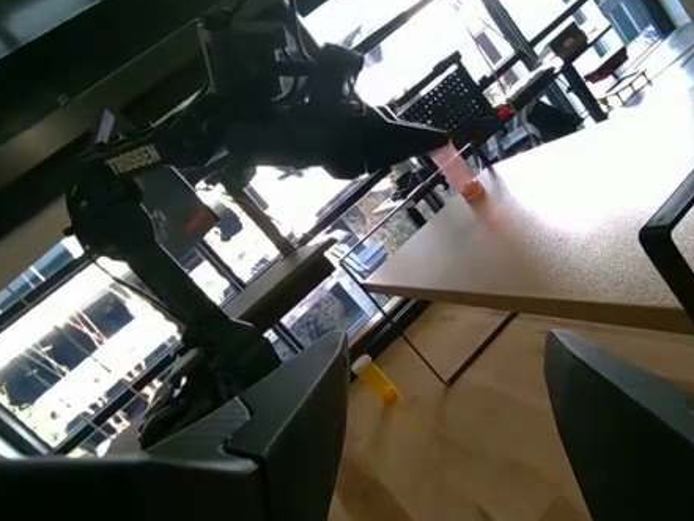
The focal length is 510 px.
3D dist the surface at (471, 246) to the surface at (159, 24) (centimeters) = 335.5
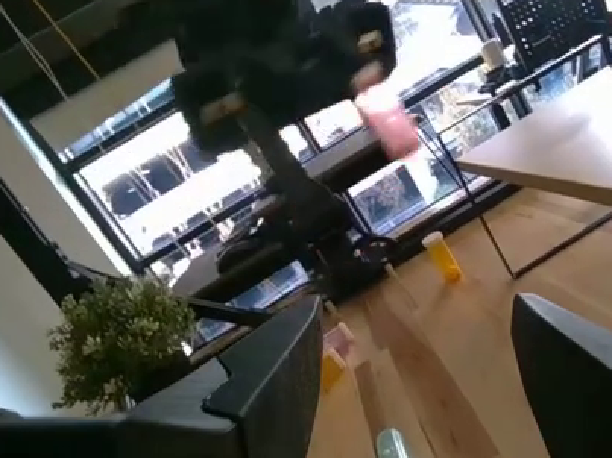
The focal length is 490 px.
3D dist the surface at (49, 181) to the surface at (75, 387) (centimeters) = 293.7
